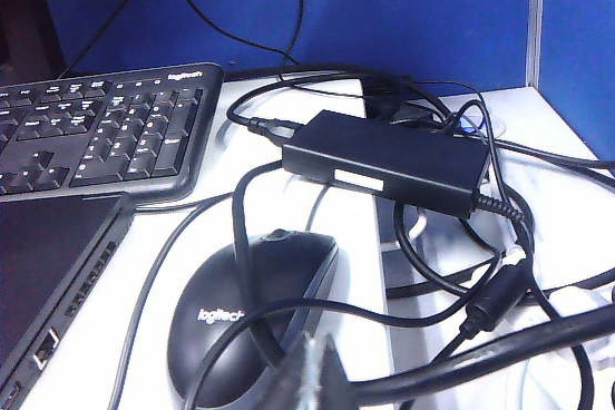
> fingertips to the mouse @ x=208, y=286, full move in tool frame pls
5.9 centimetres to the left, 8.5 centimetres down and 9.0 centimetres forward.
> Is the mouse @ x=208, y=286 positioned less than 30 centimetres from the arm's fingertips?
Yes.
